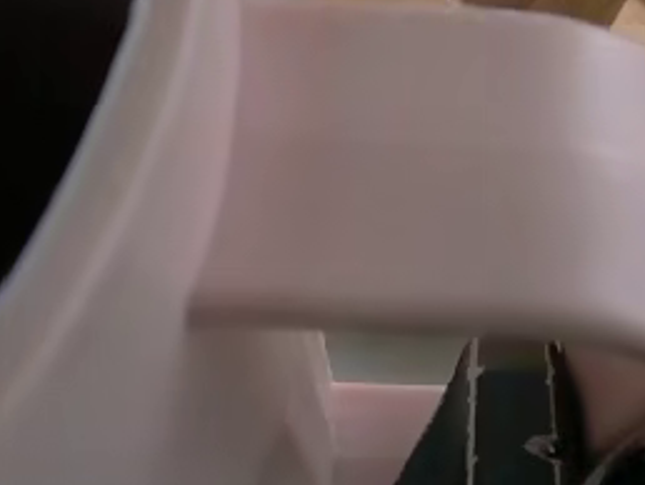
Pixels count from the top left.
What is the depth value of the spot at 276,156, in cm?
6.1
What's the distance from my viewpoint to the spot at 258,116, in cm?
6.1
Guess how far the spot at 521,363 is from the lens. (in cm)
7.3
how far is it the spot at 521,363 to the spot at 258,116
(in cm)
2.7
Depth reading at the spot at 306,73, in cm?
6.3
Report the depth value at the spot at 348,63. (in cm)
6.3
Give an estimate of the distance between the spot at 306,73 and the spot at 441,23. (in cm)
1.0
